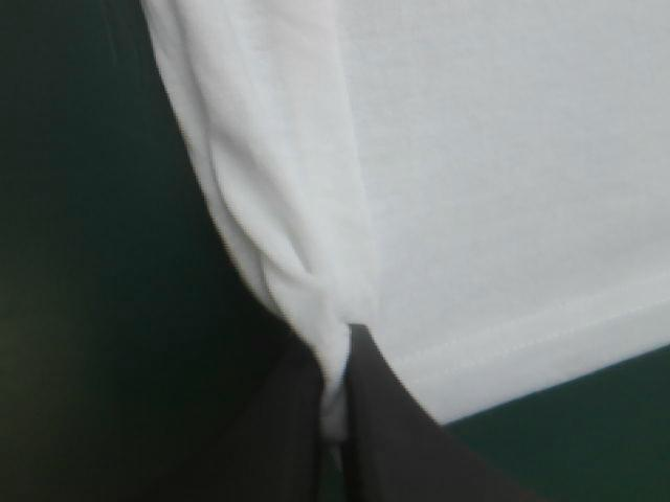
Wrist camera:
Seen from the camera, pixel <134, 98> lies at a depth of 131 mm.
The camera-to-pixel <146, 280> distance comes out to 133 mm.
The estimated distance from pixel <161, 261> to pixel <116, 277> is 12 mm.
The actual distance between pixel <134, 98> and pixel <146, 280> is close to 46 mm.
